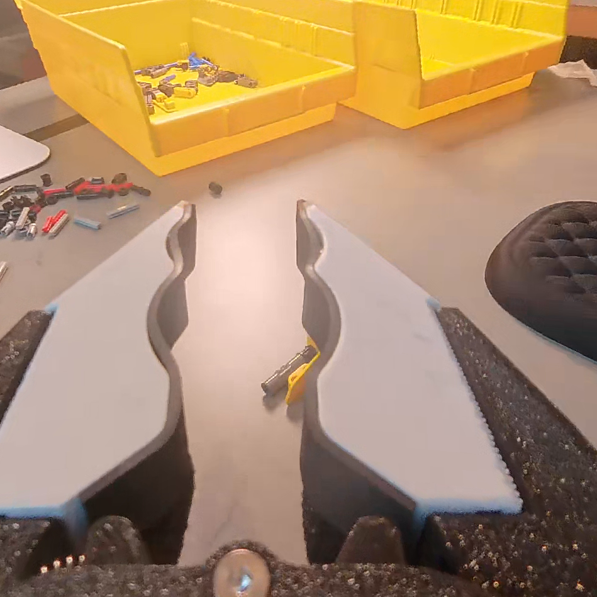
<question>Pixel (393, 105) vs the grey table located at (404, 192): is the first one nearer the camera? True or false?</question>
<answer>false</answer>
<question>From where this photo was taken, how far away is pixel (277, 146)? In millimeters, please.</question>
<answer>approximately 433 mm</answer>
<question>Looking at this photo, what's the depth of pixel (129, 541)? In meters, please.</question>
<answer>approximately 0.059 m</answer>
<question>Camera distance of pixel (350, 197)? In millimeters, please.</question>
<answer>approximately 369 mm</answer>
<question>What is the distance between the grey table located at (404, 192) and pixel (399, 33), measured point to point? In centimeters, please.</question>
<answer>approximately 13.9 cm</answer>
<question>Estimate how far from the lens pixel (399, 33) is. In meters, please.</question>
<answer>approximately 0.402 m</answer>
